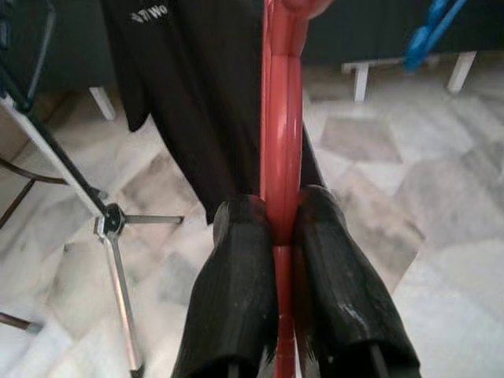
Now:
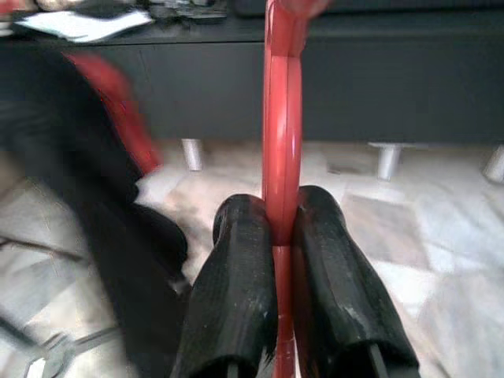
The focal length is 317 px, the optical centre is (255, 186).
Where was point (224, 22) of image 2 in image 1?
out of view
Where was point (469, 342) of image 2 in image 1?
[434, 207]
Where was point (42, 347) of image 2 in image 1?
[100, 207]
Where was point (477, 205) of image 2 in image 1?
[440, 112]
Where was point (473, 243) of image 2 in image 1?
[437, 140]
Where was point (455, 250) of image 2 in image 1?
[422, 146]
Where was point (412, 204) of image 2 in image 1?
[384, 118]
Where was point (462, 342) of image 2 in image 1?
[429, 208]
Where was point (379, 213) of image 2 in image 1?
[357, 127]
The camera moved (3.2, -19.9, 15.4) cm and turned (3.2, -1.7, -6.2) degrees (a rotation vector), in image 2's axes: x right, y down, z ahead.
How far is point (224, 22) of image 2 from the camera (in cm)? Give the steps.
Match in image 1: out of view, so can't triangulate
Estimated depth ≈ 86.5 cm
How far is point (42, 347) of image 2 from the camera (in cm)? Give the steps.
Match in image 1: (100, 207)
Lens distortion: small
With the camera's turn undone = (100, 207) rotated by (-3.2, 1.7, 6.2) degrees = (109, 208)
Parallax in y = 208 - 347 = -139 px
Pixels from centre = 208 - 186 = 22 px
Depth = (focal length * move down - pixels from centre * move ahead) / parallax = (317 * (-19.9) - 22 * 15.4) / (-139) = (-6308.3 - 338.8) / (-139) = -6647.1 / (-139) = 47.8 cm
